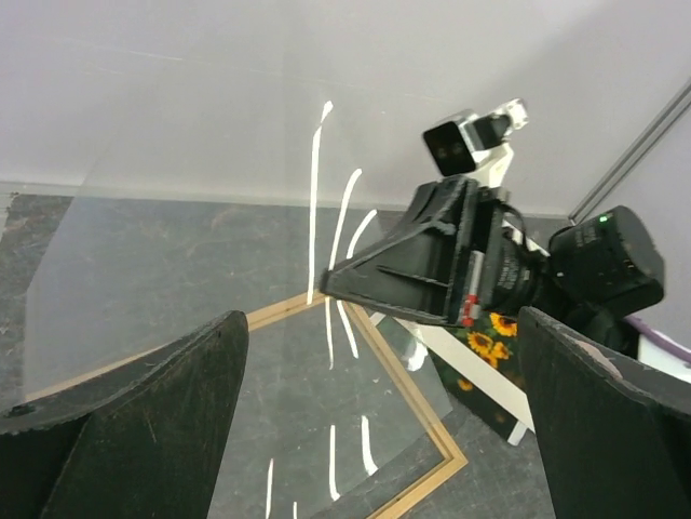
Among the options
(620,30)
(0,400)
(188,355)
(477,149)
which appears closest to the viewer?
(188,355)

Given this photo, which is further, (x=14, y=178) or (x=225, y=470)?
(x=14, y=178)

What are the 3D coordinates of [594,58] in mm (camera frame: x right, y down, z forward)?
(431, -347, 769)

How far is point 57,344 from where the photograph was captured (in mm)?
614

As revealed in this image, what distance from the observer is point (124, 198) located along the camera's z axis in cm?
78.1

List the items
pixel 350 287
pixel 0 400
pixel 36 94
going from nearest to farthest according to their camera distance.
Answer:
pixel 350 287 < pixel 0 400 < pixel 36 94

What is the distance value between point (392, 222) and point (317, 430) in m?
0.44

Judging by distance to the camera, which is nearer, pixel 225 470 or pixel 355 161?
pixel 225 470

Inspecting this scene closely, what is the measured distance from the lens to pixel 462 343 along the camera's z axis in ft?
2.54

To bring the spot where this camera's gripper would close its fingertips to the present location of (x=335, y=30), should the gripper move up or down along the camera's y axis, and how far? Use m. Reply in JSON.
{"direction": "up", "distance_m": 0.341}

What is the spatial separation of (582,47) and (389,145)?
36.3 cm

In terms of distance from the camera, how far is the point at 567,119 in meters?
0.87

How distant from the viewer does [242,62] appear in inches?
26.46

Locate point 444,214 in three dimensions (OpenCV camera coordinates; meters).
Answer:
(0.065, -0.029, 0.301)

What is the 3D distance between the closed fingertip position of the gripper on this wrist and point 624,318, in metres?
0.30

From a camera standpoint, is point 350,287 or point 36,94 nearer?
point 350,287

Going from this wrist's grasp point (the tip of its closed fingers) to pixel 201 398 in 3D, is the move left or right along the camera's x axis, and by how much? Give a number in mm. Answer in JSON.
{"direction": "left", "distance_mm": 45}

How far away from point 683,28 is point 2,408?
1137 millimetres

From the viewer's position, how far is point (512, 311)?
1.110ft

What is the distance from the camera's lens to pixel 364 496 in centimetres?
58.7

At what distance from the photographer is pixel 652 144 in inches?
36.11

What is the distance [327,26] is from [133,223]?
1.373 ft

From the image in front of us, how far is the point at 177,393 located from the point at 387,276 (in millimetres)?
199

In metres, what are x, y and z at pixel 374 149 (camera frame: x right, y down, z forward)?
(0.053, -0.197, 0.840)

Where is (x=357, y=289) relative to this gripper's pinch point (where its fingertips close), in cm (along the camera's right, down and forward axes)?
(-0.3, -0.1, 13.1)

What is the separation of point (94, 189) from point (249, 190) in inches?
9.54

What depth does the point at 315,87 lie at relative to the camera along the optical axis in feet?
2.37
